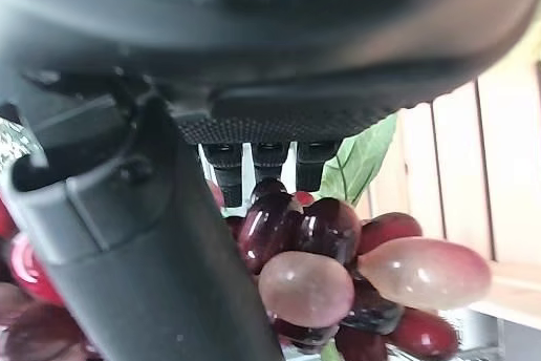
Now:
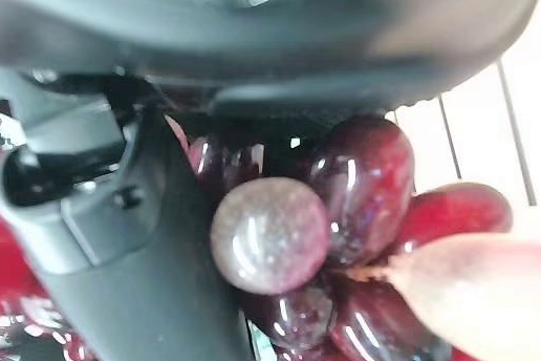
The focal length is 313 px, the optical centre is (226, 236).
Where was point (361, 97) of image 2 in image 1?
on the gripper
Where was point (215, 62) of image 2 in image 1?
on the gripper
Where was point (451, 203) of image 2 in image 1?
moved
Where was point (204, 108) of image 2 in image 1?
on the gripper
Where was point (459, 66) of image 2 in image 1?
on the gripper
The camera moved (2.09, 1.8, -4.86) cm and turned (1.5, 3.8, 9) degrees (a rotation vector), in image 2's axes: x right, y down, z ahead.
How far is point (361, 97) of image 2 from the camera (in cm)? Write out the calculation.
In image 1: it moves with the camera, so can't triangulate
Estimated depth ~ 5.4 cm
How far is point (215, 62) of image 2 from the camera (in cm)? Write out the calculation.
In image 1: it moves with the camera, so can't triangulate
Estimated depth ~ 4.5 cm
